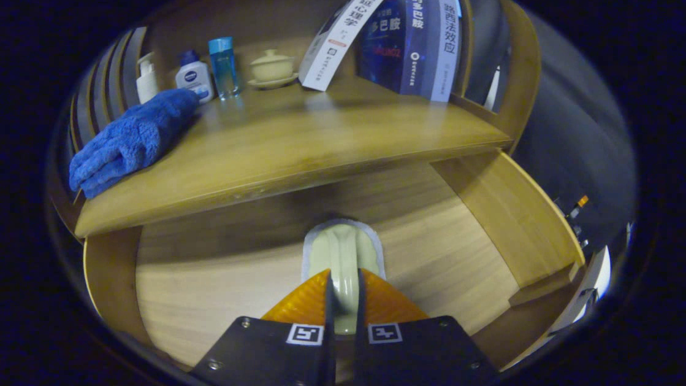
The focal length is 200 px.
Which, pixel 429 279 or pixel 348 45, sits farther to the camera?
pixel 348 45

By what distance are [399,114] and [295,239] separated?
0.606 feet

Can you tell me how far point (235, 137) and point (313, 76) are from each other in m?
0.146

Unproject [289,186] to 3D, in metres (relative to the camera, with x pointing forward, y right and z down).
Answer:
(0.120, -0.033, -0.005)

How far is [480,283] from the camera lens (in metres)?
0.158

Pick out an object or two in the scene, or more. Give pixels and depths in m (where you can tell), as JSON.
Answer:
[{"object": "small white lotion bottle", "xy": [194, 78]}, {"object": "folded blue towel", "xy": [129, 140]}, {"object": "clear blue bottle", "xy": [223, 65]}, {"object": "saucer", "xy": [272, 84], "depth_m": 0.254}, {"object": "white pump bottle", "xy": [146, 78]}]

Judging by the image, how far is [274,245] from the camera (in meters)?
0.197

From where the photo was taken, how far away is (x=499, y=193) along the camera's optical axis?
7.12 inches

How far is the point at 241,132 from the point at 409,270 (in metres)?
0.219

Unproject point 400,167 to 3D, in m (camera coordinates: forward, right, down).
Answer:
(0.139, 0.041, -0.021)

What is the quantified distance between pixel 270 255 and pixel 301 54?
400 millimetres

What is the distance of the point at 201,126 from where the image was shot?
0.597 feet

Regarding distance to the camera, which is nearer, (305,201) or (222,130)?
(222,130)

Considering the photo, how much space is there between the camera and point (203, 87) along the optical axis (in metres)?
0.231

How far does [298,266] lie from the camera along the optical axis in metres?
0.181

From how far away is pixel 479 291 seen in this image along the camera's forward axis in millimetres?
151

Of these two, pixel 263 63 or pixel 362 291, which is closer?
pixel 362 291

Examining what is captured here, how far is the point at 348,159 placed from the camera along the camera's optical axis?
12.8 cm
